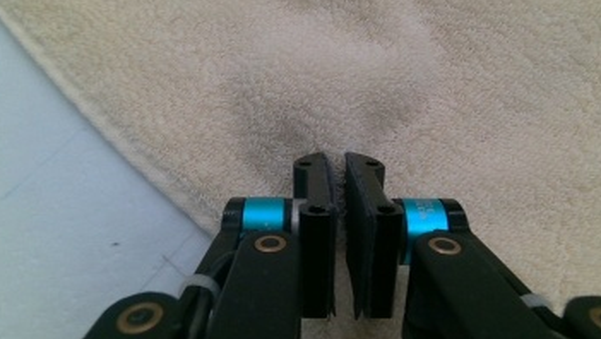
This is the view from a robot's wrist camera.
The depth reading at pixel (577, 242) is 4in.
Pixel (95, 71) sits 5in from the camera.
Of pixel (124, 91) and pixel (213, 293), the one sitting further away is pixel (124, 91).
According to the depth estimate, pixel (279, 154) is 4in from the camera.
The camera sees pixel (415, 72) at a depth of 5in.
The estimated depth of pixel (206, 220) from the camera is 5in.
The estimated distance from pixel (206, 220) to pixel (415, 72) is 3in.
